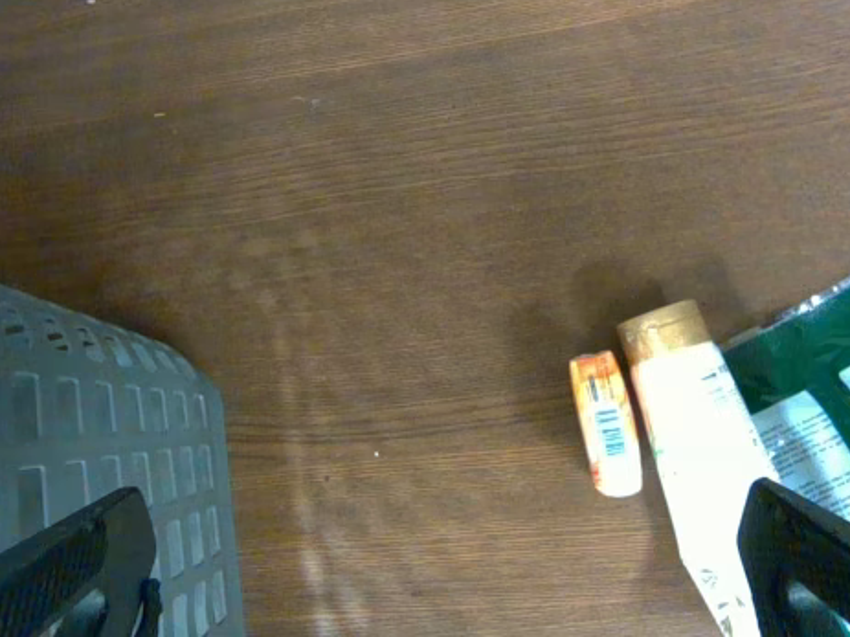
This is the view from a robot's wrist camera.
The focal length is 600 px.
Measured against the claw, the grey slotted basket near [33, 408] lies left.
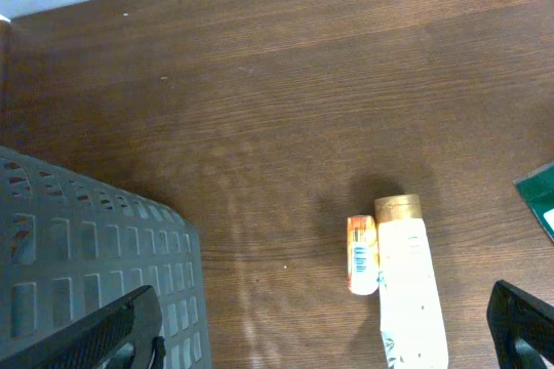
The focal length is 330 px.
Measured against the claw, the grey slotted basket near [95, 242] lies left.
